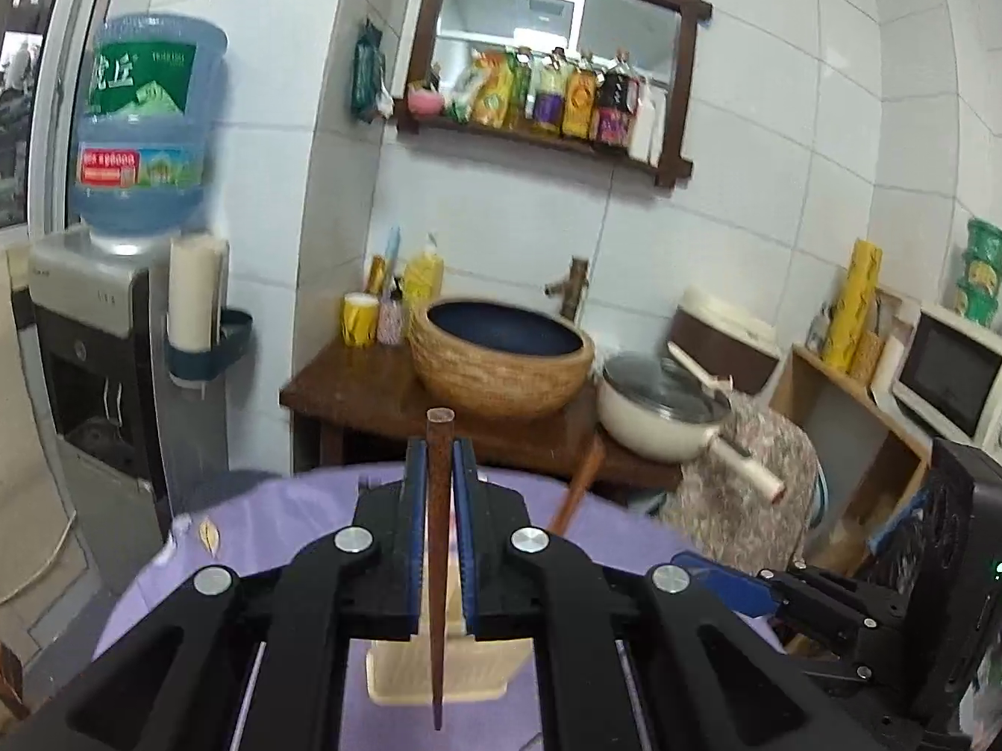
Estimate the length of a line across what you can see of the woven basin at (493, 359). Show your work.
True size ≈ 34.5 cm
Edge pixels: (411, 347), (588, 373)
Size in the image = √((588 - 411)² + (373 - 347)²) = 179 px
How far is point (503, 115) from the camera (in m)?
0.965
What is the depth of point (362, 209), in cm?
110.1
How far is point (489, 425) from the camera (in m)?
0.843
